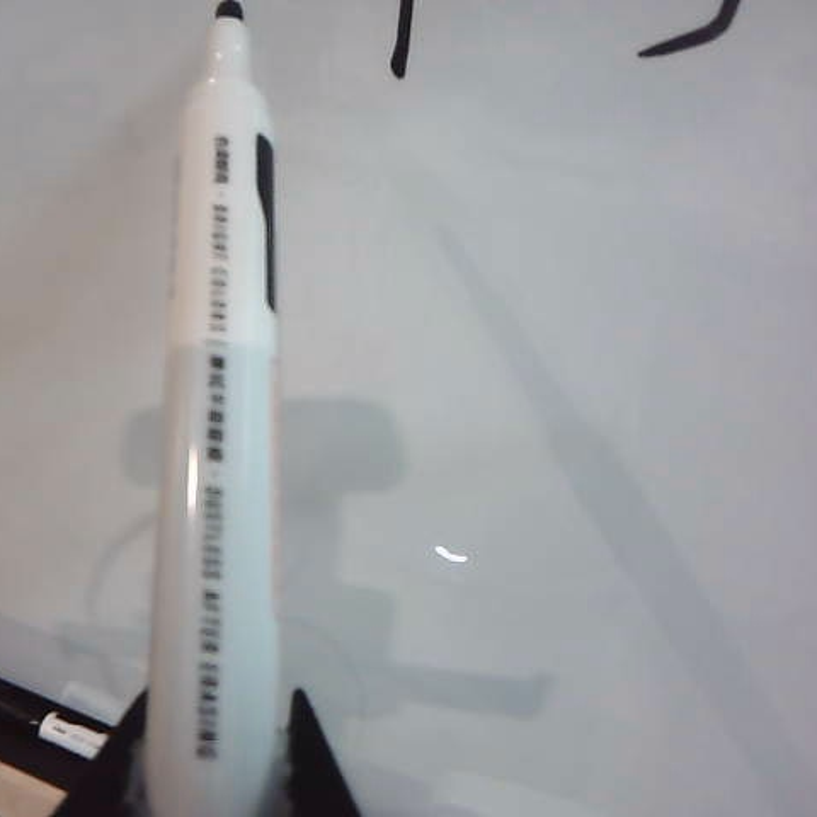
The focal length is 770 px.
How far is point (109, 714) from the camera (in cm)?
40.9
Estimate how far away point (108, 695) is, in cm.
39.8
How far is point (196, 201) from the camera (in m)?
0.102
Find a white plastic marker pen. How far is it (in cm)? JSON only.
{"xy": [210, 749], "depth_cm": 8.1}
